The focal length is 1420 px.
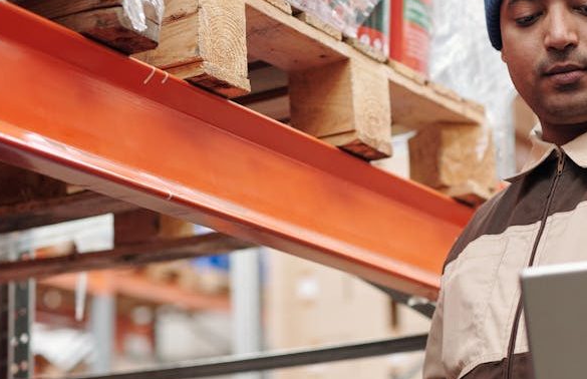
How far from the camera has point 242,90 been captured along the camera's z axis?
2.32 meters

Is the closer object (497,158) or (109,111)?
(109,111)

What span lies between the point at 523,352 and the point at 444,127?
3.59ft

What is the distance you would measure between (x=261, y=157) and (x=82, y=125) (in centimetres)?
47

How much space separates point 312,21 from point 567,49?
506mm

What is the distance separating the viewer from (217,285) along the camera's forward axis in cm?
907

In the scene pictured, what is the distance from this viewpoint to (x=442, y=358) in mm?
2343

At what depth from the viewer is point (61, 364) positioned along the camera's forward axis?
7774 millimetres

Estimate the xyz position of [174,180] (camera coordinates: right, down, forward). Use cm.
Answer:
(-19, -1, 225)

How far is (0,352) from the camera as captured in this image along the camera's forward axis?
156 inches

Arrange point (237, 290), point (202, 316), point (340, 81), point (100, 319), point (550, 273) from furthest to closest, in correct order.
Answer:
point (202, 316) > point (100, 319) > point (237, 290) > point (340, 81) > point (550, 273)

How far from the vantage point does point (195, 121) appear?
2320mm

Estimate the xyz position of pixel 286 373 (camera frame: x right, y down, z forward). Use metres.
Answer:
(-0.04, 0.94, 7.21)

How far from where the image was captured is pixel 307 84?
268 cm

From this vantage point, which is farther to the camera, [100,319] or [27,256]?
[100,319]

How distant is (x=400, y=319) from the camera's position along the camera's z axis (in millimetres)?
6745

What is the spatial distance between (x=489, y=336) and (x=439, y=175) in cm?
97

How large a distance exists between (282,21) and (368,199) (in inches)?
19.0

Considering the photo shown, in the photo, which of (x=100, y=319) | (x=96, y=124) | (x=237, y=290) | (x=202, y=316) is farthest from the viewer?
(x=202, y=316)

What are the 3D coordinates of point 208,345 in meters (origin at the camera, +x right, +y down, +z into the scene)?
(-0.58, 1.06, 9.69)

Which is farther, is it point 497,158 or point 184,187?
point 497,158

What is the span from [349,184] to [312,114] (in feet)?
0.52

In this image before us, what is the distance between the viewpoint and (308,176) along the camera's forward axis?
102 inches
